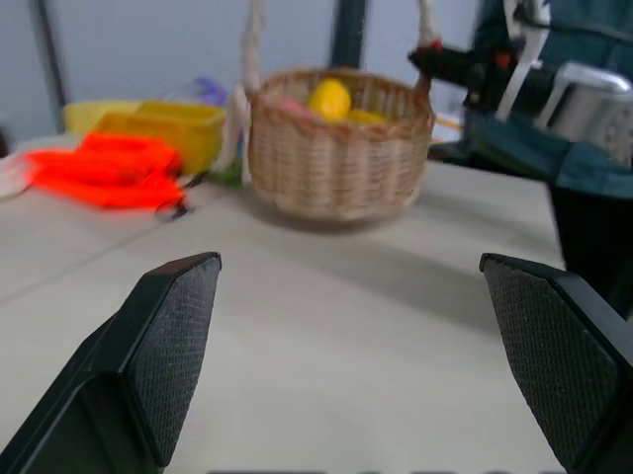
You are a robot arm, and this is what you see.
depth at the spot at pixel (425, 57): 39.8 centimetres
the spot at pixel (444, 56) depth from viewpoint: 38.6 centimetres
the spot at pixel (315, 73) behind the spot at pixel (108, 260) (depth): 14.5 centimetres
greater camera distance (the spot at pixel (282, 128), the spot at pixel (130, 187)): the spot at pixel (130, 187)
the spot at pixel (535, 66) distance from viewpoint: 35.2 centimetres
straight-line distance the spot at pixel (282, 128) to the spot at pixel (425, 57): 17.2 centimetres
